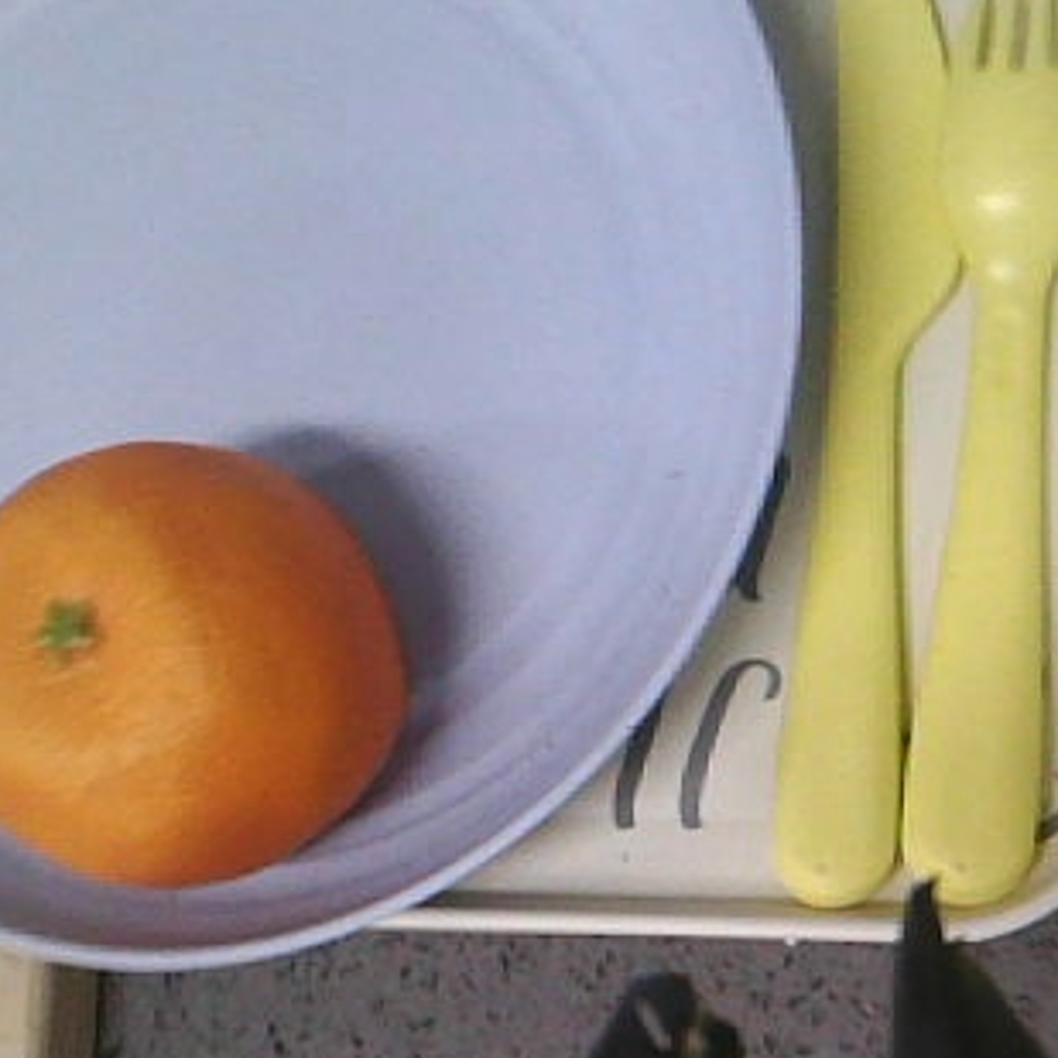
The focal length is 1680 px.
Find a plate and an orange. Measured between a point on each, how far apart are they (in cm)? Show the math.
Plate: pixel (361, 166), depth ≈ 32.4 cm
Orange: pixel (162, 672), depth ≈ 25.1 cm
Gap in the image plane ≈ 9.6 cm
Depth gap = 32.4 - 25.1 = 7.3 cm
Distance = √(gap in the image plane² + depth gap²) = √(9.6² + 7.3²) = 12.1 cm
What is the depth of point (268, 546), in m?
0.260
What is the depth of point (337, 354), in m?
0.321
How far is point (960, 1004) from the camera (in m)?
0.104
